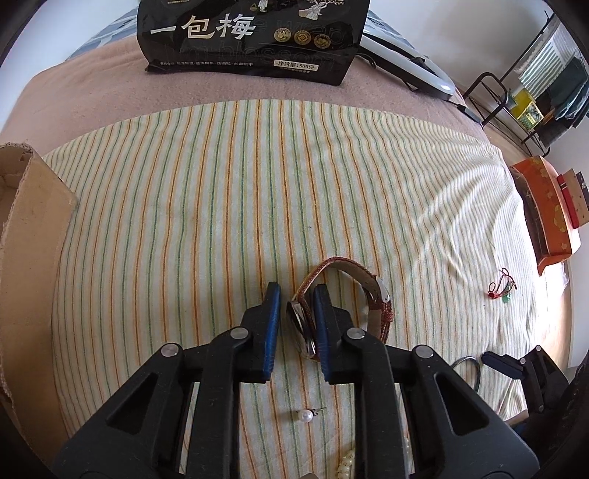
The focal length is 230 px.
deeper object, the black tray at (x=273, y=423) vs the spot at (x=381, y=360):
Can't see any black tray.
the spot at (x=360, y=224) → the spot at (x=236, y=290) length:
9.1 cm.
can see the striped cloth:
Y.
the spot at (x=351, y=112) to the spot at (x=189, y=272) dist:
19.4 cm.
